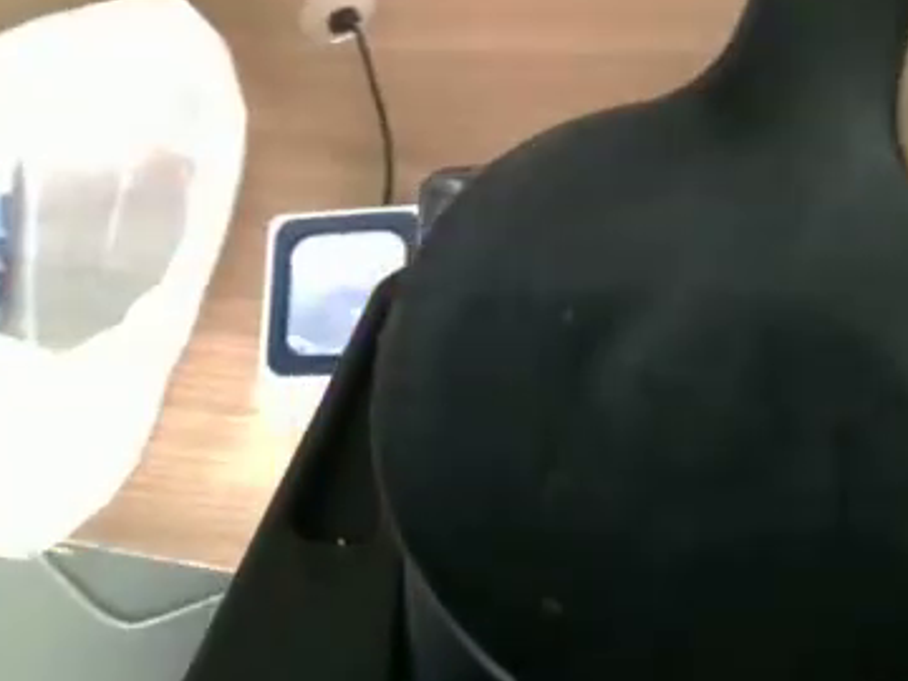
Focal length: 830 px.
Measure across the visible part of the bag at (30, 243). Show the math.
Real span ≈ 32.7 cm
Edge pixels: (30, 23), (30, 553)
Span in the image = 553 - 23 = 530 px
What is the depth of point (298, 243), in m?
0.46
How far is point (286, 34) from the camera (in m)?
0.61
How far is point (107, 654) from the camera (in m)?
1.18
